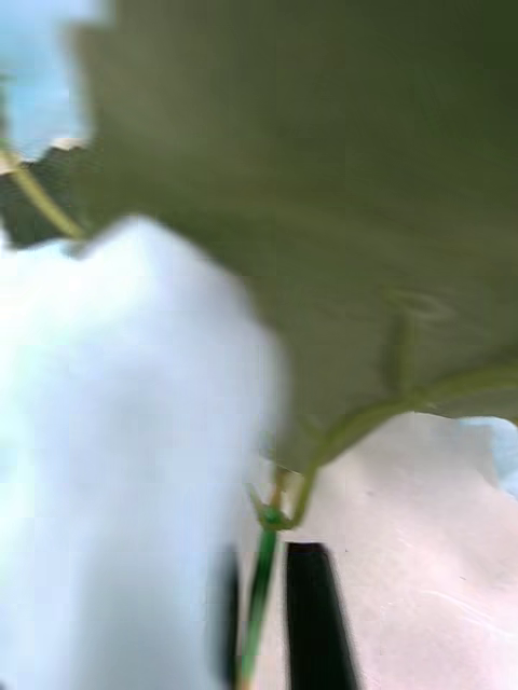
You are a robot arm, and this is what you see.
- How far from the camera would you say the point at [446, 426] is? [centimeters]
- Around 11.2 centimetres.
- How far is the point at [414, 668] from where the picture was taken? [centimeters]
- Around 12.0 centimetres.
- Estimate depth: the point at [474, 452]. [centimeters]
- Around 11.2 centimetres.
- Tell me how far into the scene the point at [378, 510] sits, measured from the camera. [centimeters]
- Around 11.7 centimetres.
